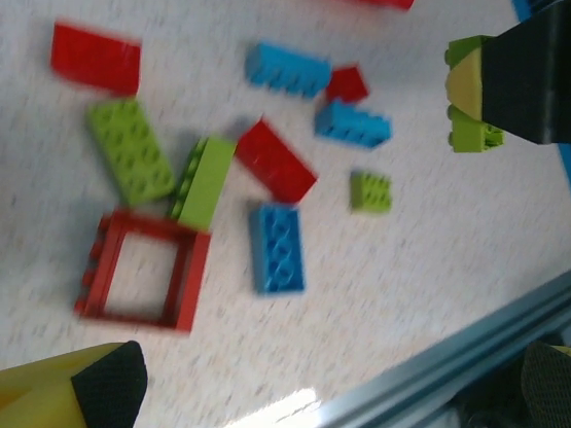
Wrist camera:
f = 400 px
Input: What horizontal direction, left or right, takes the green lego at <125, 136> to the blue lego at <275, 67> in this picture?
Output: Right.
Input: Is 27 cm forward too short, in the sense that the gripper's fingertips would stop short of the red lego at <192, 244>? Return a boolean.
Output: False
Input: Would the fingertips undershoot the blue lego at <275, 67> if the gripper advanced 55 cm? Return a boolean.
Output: False
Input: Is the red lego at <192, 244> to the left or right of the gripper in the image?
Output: Left.
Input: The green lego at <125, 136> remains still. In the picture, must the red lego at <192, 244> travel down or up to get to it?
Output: Up.
